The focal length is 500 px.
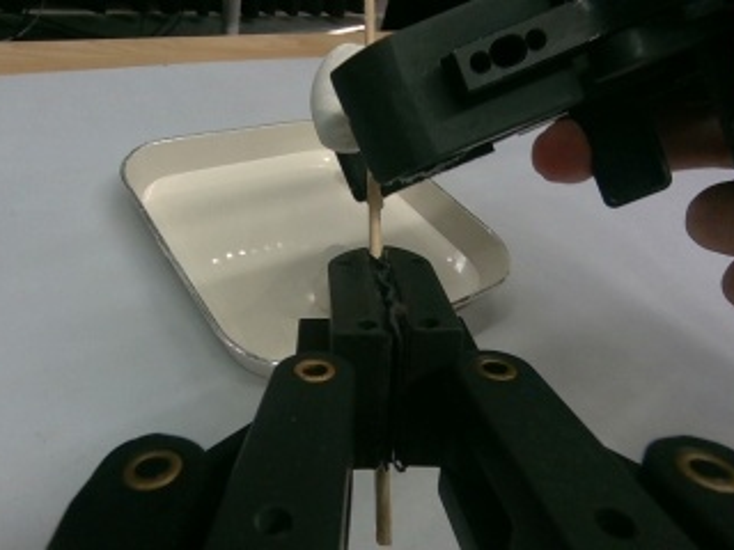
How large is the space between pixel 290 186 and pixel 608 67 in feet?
0.654

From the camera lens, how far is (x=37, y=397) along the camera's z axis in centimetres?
15.6

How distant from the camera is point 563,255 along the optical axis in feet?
0.960

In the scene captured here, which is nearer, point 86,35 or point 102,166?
point 102,166

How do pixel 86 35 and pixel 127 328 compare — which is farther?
pixel 86 35

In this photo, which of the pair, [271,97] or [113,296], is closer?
[113,296]

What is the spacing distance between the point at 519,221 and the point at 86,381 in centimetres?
24.6

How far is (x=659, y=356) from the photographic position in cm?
25.1

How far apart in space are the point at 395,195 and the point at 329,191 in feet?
0.128

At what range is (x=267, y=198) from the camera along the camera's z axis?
0.261 metres

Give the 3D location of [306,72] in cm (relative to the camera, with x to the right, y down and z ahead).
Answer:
(-4.8, -16.0, 38.9)

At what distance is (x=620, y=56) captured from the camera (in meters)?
0.091

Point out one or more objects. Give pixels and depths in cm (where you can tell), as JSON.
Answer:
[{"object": "thin wooden skewer", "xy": [375, 223]}, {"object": "marshmallow", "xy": [336, 104]}, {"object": "tray", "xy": [244, 218], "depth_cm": 24.4}]

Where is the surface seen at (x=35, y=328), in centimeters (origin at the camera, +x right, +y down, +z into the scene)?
(-12.2, 2.0, 17.4)

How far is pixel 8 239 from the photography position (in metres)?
0.199

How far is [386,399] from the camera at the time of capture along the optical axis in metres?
0.078

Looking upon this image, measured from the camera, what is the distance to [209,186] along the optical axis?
255 millimetres

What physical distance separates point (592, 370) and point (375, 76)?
0.190m
